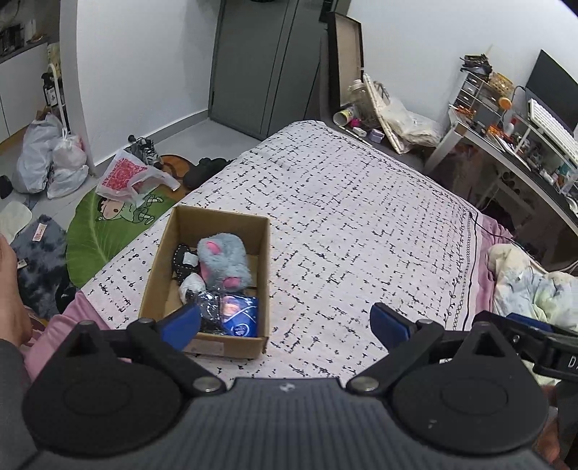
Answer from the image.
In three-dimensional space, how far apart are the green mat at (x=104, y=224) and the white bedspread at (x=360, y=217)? About 1.005m.
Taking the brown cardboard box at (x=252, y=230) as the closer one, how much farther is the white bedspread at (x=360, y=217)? About 0.156m.
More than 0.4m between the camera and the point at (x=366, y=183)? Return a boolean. True
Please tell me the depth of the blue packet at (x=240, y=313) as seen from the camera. About 0.360m.
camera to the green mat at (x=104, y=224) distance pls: About 0.949m.
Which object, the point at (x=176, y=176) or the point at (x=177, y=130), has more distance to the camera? The point at (x=177, y=130).
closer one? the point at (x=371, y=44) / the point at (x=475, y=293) The point at (x=475, y=293).
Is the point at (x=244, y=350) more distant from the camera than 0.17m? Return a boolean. True
